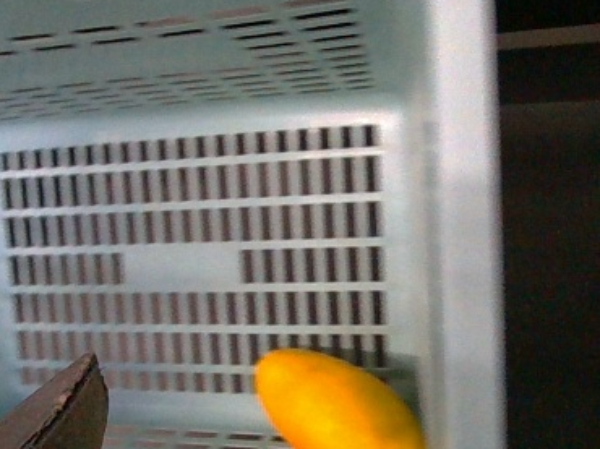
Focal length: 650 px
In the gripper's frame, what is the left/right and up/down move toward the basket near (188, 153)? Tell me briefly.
It's 0.080m left and 0.095m down in the gripper's frame.
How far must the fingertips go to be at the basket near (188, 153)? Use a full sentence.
The gap between the jaw tips and the basket near (188, 153) is about 0.323m.
